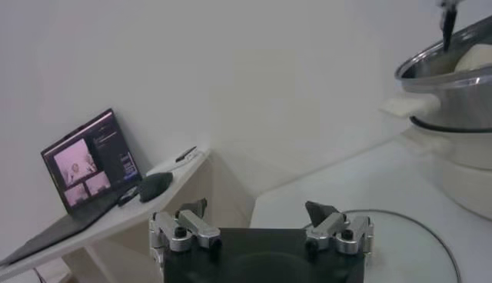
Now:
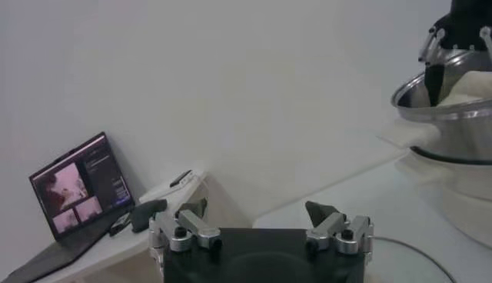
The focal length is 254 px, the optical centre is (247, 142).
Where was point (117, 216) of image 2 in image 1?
[125, 190]
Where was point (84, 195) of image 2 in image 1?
[93, 170]
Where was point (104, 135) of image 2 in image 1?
[111, 112]
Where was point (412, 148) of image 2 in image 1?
[412, 119]
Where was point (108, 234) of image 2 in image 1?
[116, 206]
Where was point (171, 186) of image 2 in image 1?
[176, 161]
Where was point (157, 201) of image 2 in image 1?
[163, 173]
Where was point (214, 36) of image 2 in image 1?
[220, 11]
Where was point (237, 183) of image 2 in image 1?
[241, 160]
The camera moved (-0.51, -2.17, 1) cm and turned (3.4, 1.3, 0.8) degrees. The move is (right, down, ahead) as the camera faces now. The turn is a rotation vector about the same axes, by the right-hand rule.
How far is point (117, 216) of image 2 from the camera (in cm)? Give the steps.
Same point in image 1: (125, 190)
Lens distortion: small
Corrected for the turn = (125, 190) rotated by (-3.4, -1.3, -0.8) degrees = (117, 208)
Disparity in y = 208 − 216 = -8 px, too small to triangulate
Depth by eye ≈ 71.8 cm
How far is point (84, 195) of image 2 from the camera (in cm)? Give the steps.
Same point in image 1: (93, 170)
Lens distortion: small
Corrected for the turn = (93, 170) rotated by (-3.4, -1.3, -0.8) degrees = (84, 188)
Disparity in y = 188 − 195 = -7 px, too small to triangulate
Depth by eye ≈ 81.4 cm
